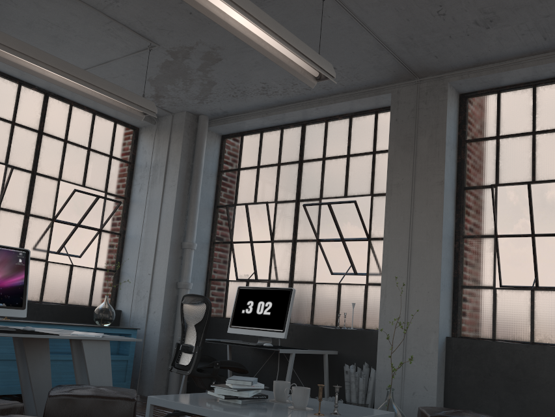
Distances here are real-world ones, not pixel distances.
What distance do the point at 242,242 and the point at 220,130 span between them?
1438mm

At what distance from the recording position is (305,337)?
577 cm

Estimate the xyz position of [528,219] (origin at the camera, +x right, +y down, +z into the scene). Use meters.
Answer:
(2.11, 0.10, 4.83)

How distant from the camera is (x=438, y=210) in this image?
16.6ft

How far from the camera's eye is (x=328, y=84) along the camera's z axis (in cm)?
575

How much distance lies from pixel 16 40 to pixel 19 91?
85.4 inches

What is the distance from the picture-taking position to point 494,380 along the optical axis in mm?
4609

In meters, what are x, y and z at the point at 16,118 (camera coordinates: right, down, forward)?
(-2.72, -0.93, 6.06)

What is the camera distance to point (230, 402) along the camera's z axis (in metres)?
3.08

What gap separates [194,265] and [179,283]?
0.37 m

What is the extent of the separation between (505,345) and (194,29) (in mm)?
3656

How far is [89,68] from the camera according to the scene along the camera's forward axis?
5.88 meters

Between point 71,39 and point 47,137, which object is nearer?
point 71,39

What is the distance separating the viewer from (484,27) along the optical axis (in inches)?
176

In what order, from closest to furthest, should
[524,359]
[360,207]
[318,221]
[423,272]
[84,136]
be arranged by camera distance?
1. [524,359]
2. [423,272]
3. [318,221]
4. [84,136]
5. [360,207]

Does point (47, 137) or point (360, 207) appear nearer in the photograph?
point (47, 137)

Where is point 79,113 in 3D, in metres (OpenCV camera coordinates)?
(-2.27, -1.08, 6.66)

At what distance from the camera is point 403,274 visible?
5.11 meters

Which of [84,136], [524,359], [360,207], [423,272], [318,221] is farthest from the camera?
[360,207]

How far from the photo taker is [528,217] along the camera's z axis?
483 centimetres

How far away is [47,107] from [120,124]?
3.17ft

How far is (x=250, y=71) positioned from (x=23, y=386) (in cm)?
340
